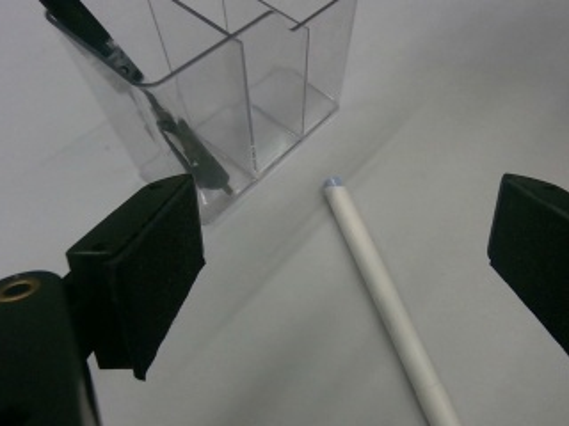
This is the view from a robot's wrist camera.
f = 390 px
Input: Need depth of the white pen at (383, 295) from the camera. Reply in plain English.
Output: From the viewpoint of this photo, the white pen at (383, 295) is 0.189 m away.
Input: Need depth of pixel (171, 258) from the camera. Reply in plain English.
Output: From the viewpoint of this photo, pixel (171, 258) is 0.084 m away.
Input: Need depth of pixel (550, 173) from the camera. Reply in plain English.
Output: From the viewpoint of this photo, pixel (550, 173) is 0.235 m away.
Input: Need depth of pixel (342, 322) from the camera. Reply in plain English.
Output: From the viewpoint of this photo, pixel (342, 322) is 0.194 m away.
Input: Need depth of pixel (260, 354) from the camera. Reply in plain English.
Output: From the viewpoint of this photo, pixel (260, 354) is 0.188 m away.
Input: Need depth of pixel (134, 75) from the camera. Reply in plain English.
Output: From the viewpoint of this photo, pixel (134, 75) is 0.169 m away.
